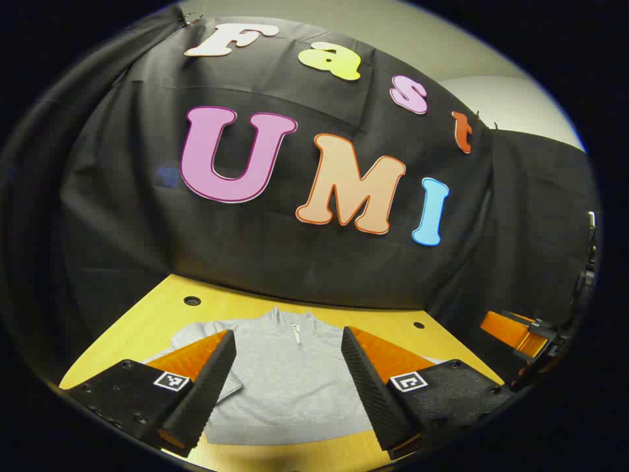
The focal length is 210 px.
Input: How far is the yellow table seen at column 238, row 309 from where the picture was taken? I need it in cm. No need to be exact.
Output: Its depth is about 53cm.
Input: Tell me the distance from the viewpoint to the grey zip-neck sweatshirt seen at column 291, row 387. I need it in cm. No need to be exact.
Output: About 30cm.
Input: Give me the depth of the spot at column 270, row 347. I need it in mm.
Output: Close to 404mm.
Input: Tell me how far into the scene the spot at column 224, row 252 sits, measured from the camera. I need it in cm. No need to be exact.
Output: Roughly 60cm from the viewpoint.
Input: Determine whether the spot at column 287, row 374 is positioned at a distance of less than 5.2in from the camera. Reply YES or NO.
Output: NO
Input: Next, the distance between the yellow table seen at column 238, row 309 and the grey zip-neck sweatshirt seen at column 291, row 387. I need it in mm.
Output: I'd say 306mm.
